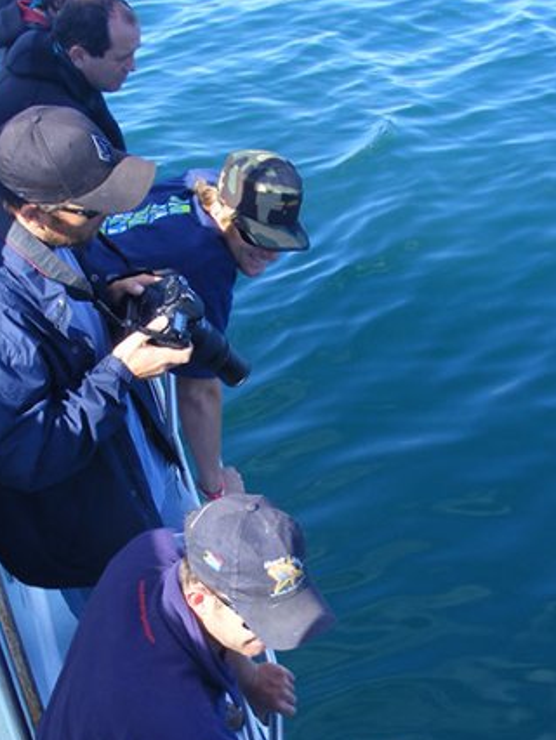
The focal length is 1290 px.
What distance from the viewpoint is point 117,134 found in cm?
443

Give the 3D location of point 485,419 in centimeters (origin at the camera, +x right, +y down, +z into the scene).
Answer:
(100, 24, 626)

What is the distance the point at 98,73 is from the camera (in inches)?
167

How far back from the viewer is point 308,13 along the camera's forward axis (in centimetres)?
1102

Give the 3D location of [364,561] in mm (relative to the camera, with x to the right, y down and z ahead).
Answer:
(368, 823, 5504)

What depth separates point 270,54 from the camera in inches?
408

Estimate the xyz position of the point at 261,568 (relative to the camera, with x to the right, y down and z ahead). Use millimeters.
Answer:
(-31, 373, 2401)

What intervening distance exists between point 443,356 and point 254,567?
174 inches

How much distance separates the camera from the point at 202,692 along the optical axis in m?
2.37

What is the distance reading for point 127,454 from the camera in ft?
10.7

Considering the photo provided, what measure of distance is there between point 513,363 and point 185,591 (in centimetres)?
440

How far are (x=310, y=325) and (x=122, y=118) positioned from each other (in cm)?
330

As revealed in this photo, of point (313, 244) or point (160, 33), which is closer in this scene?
point (313, 244)

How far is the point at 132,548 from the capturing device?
2.65m

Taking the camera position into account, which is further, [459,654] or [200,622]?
[459,654]

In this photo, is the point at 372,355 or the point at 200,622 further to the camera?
the point at 372,355

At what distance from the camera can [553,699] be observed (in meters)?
4.87

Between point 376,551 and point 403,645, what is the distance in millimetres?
535

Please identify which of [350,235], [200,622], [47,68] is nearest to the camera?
[200,622]

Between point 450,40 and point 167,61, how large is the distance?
2247mm

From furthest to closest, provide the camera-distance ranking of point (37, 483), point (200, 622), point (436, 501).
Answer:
point (436, 501) → point (37, 483) → point (200, 622)

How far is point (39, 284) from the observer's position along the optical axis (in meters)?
2.94

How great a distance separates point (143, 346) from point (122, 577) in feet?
2.27
